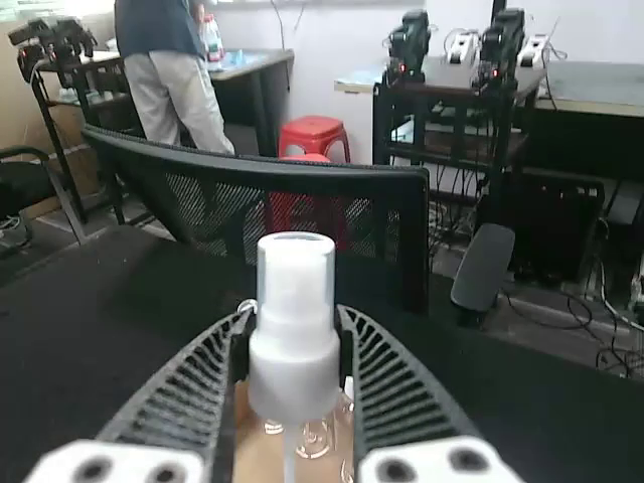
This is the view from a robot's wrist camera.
Check: the spot at (361, 105) nearer than 14 feet to camera? (Y/N) -> Y
Check which of the spot at (365, 41) and the spot at (121, 246) is farther from the camera. -> The spot at (365, 41)
I need to know which is nearer the camera, the spot at (271, 25) or the spot at (601, 267). -> The spot at (601, 267)
In this picture, how far from the camera is the spot at (29, 67), in feet? -> Around 6.3 feet
what is distance of the spot at (469, 106) to the camera
(Unit: feet) -> Around 3.6 feet
Give the 3D distance separating the spot at (121, 246) and the spot at (271, 25). (Unit: feet) -> Around 5.8 feet
